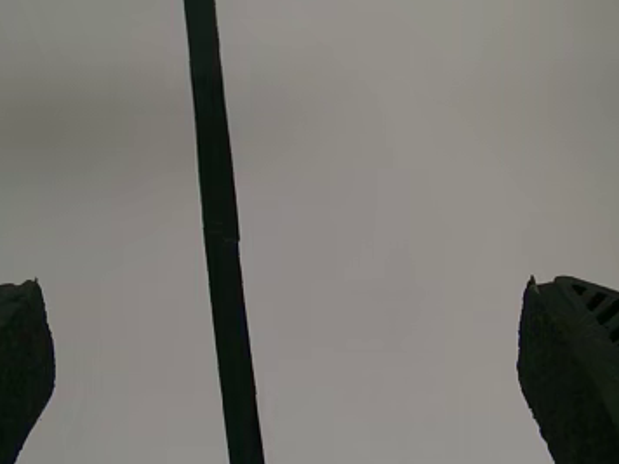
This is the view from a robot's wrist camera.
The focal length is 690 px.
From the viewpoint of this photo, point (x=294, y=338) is 0.379m away.
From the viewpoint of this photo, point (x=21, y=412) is 0.104m away.
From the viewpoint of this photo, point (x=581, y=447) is 0.088m away.
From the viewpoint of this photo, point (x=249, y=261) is 0.386m away.
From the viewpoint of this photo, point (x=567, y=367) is 0.093m away.
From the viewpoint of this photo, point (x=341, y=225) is 0.404m away.
